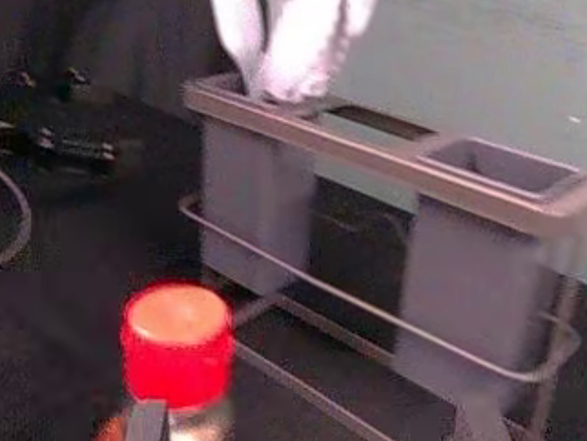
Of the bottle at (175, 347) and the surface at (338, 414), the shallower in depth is the bottle at (175, 347).
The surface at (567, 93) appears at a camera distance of 33.1 in.
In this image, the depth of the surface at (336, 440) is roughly 15.9 in.
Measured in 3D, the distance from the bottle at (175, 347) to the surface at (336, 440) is 9.0 in.
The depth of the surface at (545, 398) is 13.9 in.
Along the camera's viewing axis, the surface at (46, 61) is 38.4 in out.
